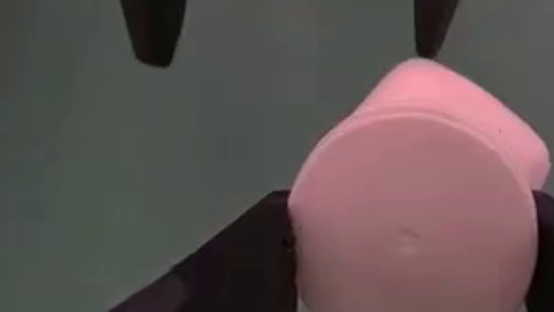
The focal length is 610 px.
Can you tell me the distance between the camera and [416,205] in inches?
3.65

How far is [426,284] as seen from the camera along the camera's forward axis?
94 mm

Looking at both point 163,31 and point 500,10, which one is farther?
point 500,10

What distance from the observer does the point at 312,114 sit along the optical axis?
234 millimetres

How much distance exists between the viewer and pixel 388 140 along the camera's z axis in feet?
0.30

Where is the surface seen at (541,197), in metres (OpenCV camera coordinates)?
(0.044, 0.007, 0.097)

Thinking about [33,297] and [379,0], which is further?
[379,0]

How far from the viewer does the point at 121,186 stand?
0.24 meters

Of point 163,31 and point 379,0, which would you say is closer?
point 163,31

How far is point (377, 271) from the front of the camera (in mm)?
96

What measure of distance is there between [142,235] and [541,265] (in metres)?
0.16

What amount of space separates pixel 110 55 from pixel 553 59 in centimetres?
18.1

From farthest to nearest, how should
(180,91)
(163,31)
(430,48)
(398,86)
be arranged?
(180,91) → (163,31) → (430,48) → (398,86)

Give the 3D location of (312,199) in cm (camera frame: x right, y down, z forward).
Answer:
(0.6, 0.7, 9.8)

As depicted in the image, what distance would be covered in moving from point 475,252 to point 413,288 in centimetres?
1.1

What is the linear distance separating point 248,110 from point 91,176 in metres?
0.06

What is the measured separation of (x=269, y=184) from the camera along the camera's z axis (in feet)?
0.74

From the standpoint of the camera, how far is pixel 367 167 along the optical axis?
0.10 m

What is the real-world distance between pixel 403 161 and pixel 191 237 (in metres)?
0.14

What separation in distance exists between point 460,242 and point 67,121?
199mm

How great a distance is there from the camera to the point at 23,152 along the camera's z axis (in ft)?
0.83

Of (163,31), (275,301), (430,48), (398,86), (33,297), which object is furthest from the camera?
(33,297)

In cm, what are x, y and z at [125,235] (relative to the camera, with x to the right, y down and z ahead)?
(-5.3, 2.8, 22.8)
